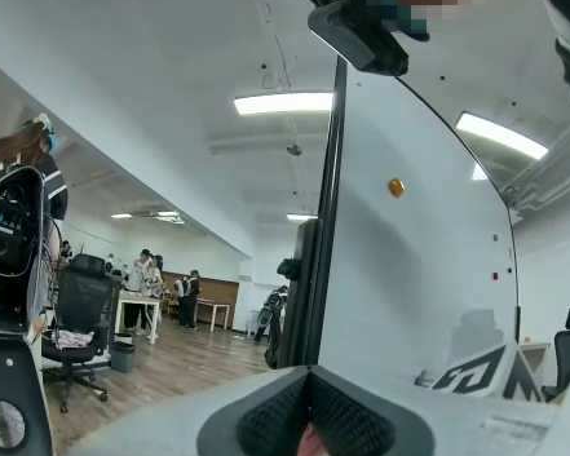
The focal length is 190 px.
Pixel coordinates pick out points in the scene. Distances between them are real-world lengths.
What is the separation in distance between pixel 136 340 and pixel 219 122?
144.84 inches

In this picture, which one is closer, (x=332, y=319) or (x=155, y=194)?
(x=332, y=319)

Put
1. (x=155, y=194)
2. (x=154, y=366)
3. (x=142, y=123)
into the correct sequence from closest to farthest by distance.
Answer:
(x=154, y=366) < (x=142, y=123) < (x=155, y=194)

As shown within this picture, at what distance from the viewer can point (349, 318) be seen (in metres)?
0.213

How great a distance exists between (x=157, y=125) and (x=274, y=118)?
1.588m

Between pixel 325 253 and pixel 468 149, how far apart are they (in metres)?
0.840

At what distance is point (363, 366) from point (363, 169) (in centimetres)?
28.2

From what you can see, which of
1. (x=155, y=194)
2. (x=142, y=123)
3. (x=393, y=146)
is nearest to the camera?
(x=393, y=146)

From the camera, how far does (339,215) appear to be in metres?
0.247

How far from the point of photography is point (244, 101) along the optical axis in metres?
1.788

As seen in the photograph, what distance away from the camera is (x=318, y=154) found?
3125 mm

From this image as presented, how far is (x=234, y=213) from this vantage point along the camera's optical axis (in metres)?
4.324

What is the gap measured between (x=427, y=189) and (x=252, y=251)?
16.134 ft

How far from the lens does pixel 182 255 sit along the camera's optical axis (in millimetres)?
4977

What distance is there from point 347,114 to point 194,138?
3.345 meters

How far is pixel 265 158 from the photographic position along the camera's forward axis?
11.292 ft

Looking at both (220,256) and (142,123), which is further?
(220,256)

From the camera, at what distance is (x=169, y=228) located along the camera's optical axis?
5.176 m

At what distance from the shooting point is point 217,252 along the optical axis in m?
5.003

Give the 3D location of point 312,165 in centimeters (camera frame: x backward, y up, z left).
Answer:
(-339.2, 108.4, -45.6)

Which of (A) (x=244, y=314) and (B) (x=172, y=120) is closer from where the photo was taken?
(B) (x=172, y=120)

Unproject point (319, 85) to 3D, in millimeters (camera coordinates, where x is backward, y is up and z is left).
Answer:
(-2312, 1843, -406)

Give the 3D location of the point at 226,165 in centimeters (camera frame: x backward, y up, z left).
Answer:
(-375.1, 120.5, 111.0)
